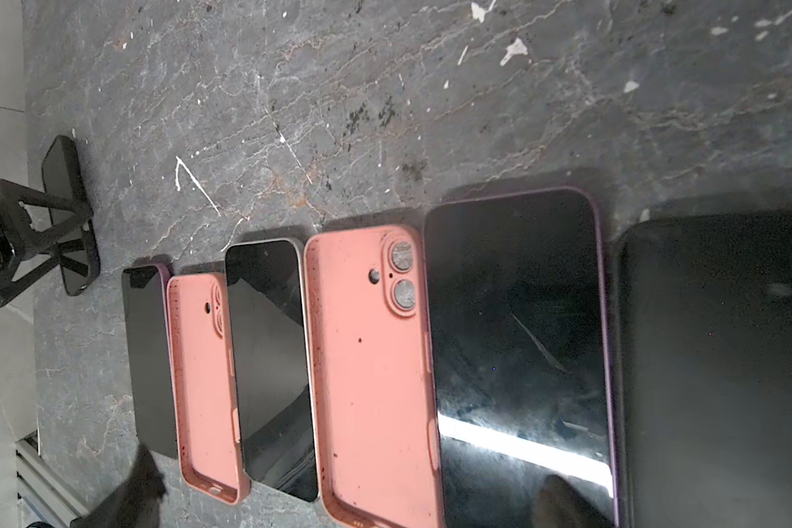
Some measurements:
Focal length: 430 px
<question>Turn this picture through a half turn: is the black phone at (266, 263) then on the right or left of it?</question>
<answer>right</answer>
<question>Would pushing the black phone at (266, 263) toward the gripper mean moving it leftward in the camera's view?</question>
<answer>no</answer>
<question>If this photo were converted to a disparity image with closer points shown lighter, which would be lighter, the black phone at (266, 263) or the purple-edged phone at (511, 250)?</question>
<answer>the purple-edged phone</answer>
